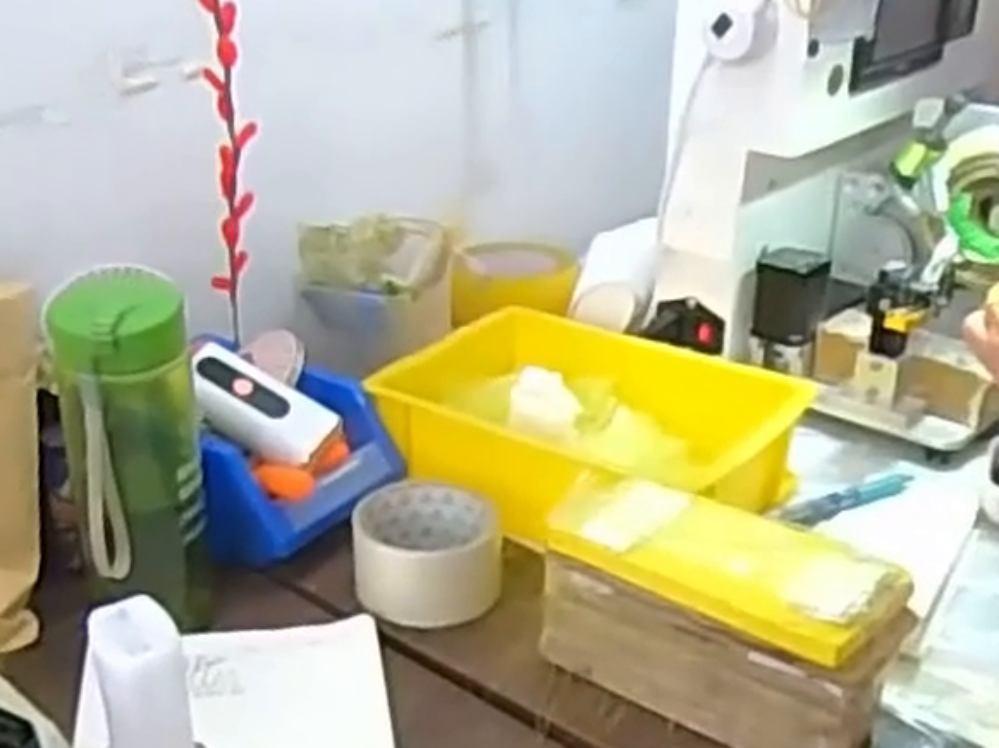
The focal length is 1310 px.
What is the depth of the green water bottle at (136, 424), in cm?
68.6
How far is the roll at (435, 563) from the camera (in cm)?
75.3
